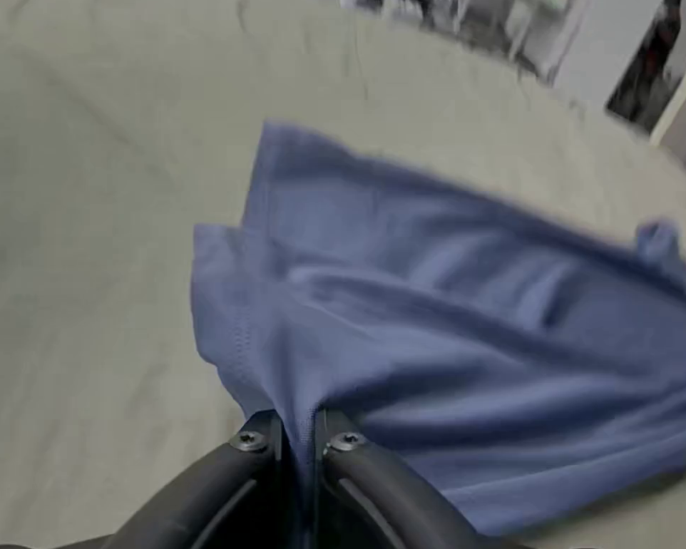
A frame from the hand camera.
- For this image, determine the depth of point (140, 206). Use mm.
- roughly 226 mm
- For this image, determine the depth of point (41, 275). Use mm.
- roughly 173 mm
- For this image, determine the depth of point (356, 110). Use mm.
- roughly 398 mm
